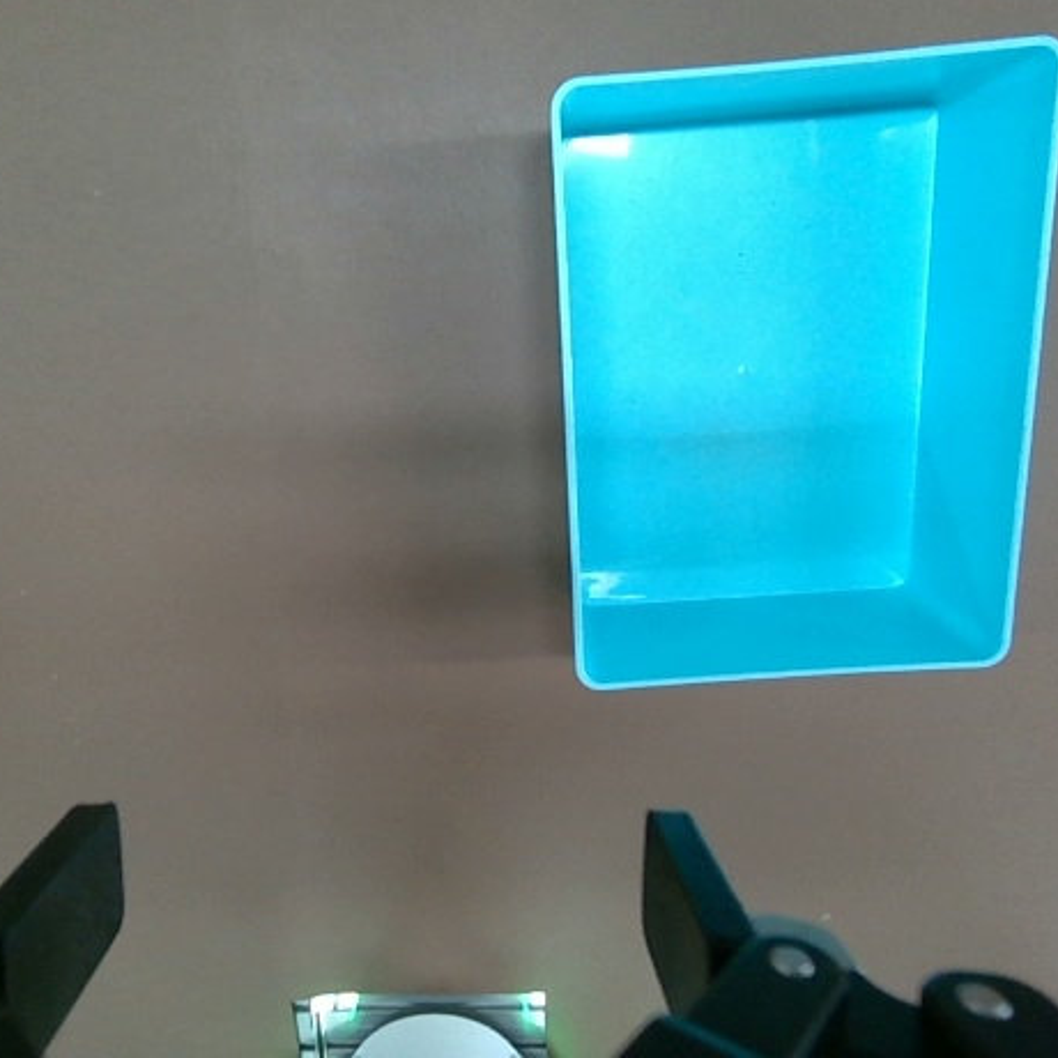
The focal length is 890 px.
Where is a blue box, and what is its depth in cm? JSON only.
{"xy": [803, 247], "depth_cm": 53.2}
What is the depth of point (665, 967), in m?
0.132
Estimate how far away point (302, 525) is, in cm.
59.0
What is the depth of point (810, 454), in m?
0.565
